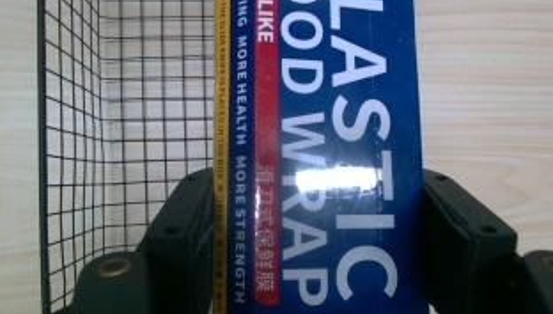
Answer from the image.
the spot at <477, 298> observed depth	72 mm.
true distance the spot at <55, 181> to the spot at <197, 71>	111 mm.
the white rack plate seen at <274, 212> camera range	Not found.
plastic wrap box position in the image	<327, 137>
